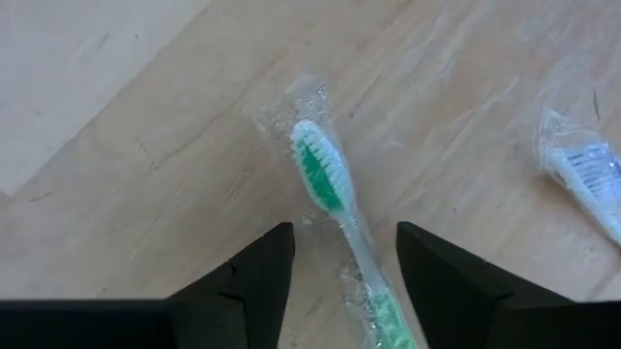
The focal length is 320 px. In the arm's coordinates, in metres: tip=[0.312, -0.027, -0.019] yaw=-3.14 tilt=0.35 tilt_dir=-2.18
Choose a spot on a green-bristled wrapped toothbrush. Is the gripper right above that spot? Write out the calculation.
Green-bristled wrapped toothbrush: at (325, 179)
Going straight down, the gripper lands at: (342, 232)
Gap right in the image: about -0.011 m
Gap up in the image: about 0.020 m
Image right, in the arm's axes = (cos(yaw), sin(yaw)) = (cos(-3.14), sin(-3.14)) = (-1.000, -0.002)
Image up, in the arm's axes = (-sin(yaw), cos(yaw)) = (0.002, -1.000)
Move = gap right * image right + gap up * image up = -0.011 * (-1.000, -0.002) + 0.020 * (0.002, -1.000) = (0.011, -0.020) m
Goal = tip + move = (0.312, -0.027) + (0.011, -0.020) = (0.323, -0.047) m
Distance to move = sqrt(0.011^2 + (-0.020)^2) = 0.023 m
Lined up (within 0.02 m)? 0.023 >= 0.02, so no
